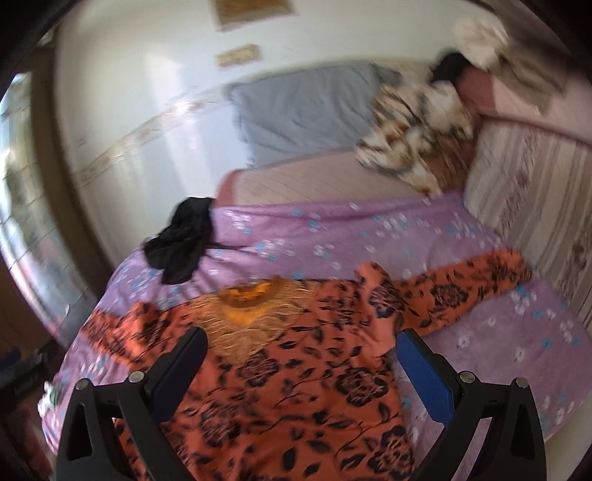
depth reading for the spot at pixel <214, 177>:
89.0 centimetres
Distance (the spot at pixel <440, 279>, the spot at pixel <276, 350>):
31.5 centimetres
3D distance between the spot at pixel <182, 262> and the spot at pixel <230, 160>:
48.5 centimetres
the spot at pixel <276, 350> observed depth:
33.3 centimetres
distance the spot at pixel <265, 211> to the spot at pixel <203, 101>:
59.1 centimetres
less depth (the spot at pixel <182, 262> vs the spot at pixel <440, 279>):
the spot at pixel <440, 279>
